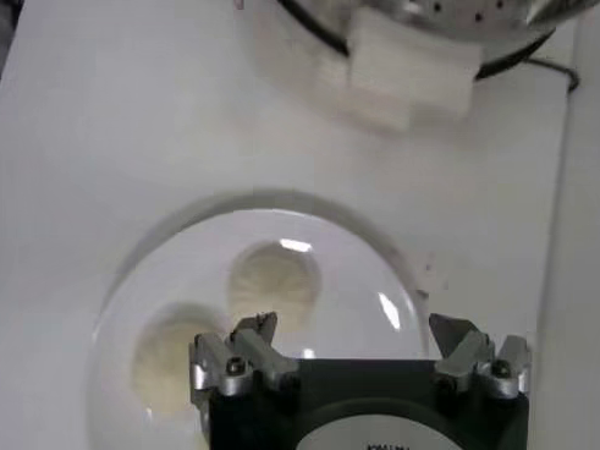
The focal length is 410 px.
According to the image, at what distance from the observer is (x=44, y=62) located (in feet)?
1.32

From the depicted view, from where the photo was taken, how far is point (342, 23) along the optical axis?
265 mm

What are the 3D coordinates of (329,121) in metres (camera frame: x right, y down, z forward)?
(0.032, -0.110, 0.431)

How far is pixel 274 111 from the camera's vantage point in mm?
425

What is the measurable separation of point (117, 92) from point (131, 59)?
0.118ft

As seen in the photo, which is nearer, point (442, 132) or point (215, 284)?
point (215, 284)

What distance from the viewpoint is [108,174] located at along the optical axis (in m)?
0.40

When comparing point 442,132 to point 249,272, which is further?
point 442,132

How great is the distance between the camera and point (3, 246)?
382mm

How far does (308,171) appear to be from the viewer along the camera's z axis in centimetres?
42.3

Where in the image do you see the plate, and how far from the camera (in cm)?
(356, 263), 40.5 cm

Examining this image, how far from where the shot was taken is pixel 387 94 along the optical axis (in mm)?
243

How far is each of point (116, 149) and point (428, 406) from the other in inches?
14.56

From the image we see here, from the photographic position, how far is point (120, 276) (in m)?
0.39

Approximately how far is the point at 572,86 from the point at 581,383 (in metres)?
0.35

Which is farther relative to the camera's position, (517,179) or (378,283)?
(517,179)

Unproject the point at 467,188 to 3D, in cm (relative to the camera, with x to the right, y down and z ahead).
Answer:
(18.9, -4.1, 44.3)

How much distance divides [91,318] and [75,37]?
268 millimetres
